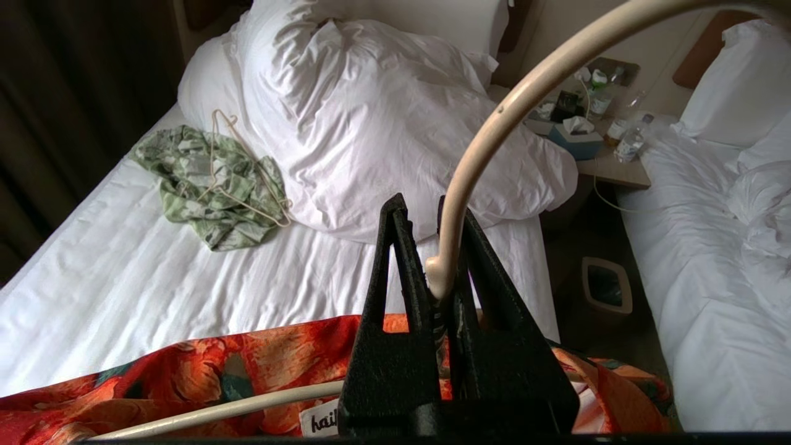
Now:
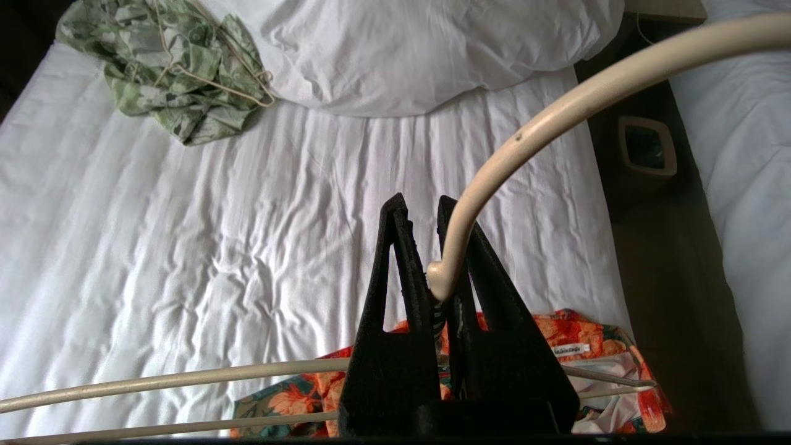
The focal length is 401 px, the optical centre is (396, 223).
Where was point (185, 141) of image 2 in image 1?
[213, 247]
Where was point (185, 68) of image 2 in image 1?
[224, 190]
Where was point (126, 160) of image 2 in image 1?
[162, 258]
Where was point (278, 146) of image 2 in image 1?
[287, 259]
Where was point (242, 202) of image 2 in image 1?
[251, 303]
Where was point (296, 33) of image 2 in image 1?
[316, 175]
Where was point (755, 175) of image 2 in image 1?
[693, 321]
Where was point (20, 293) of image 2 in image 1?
[51, 363]
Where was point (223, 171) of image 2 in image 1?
[239, 275]
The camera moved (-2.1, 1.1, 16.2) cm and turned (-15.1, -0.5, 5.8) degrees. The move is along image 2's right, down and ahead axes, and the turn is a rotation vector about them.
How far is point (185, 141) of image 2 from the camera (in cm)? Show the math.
Match in image 1: (213, 247)
Lens distortion: small
With the camera's turn undone = (213, 247) rotated by (15.1, 0.5, -5.8) degrees = (213, 159)
Parallax in x = 213 - 185 = 28 px
Pixels from centre = 213 - 396 = -183 px
Depth = (focal length * move right - pixels from centre * move ahead) / parallax = (401 * (-2.1) - (-183) * 16.2) / 28 = (-842.1 - (-2964.6)) / 28 = 2122.5 / 28 = 75.8 cm
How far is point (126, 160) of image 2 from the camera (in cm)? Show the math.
Match in image 1: (162, 258)
Lens distortion: small
With the camera's turn undone = (162, 258) rotated by (15.1, 0.5, -5.8) degrees = (165, 175)
Parallax in x = 165 - 126 = 39 px
Pixels from centre = 165 - 396 = -231 px
Depth = (focal length * move right - pixels from centre * move ahead) / parallax = (401 * (-2.1) - (-231) * 16.2) / 39 = (-842.1 - (-3742.2)) / 39 = 2900.1 / 39 = 74.4 cm
